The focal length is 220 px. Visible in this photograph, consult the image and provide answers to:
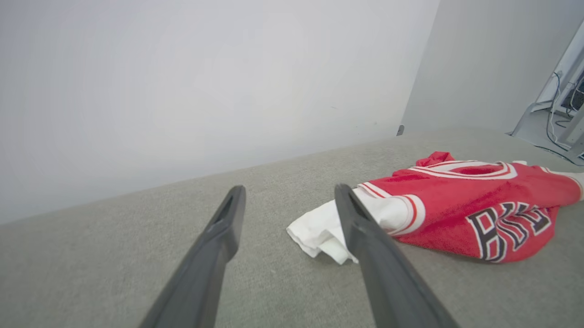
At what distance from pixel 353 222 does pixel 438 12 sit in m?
0.70

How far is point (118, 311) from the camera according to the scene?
0.18m

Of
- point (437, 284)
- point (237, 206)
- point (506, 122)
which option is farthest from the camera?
point (506, 122)

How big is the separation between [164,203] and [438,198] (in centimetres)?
31.8

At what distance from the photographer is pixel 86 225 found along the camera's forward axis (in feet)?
0.85

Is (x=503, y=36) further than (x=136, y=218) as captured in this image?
Yes

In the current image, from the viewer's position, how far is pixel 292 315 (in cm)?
18.0

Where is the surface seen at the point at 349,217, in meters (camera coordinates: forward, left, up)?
(0.082, -0.022, -0.022)

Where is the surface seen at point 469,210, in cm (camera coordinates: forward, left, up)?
(21.8, -17.7, -5.3)

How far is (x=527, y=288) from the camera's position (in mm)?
200

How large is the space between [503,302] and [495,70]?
88.5 cm

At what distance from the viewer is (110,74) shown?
347mm

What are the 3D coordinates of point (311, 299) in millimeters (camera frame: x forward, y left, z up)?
(190, -18, -122)

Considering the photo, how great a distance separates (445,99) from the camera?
0.73m

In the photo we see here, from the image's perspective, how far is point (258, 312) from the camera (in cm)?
18.2

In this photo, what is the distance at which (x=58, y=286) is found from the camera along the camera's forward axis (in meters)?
0.20

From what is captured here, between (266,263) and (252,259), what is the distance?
1.4 cm

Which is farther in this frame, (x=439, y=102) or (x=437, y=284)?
(x=439, y=102)

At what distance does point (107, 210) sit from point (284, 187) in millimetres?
227

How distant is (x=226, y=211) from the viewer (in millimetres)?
89

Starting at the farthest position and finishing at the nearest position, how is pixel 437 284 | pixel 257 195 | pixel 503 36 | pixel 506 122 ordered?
pixel 506 122
pixel 503 36
pixel 257 195
pixel 437 284

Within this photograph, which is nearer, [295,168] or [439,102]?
[295,168]

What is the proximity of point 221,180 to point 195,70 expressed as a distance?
0.21 meters
